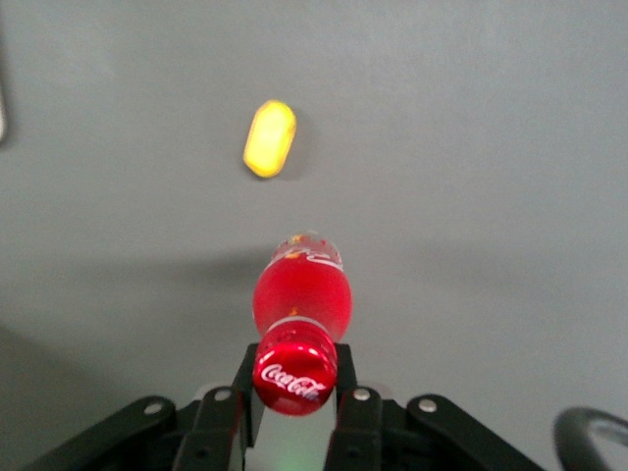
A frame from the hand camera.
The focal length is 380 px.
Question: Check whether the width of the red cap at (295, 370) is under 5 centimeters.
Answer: yes

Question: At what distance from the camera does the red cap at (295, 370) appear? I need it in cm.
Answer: approximately 12.0 centimeters

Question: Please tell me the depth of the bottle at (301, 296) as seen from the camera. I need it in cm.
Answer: approximately 17.0 centimeters

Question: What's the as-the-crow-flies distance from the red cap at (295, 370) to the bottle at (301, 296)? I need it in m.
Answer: approximately 0.052 meters

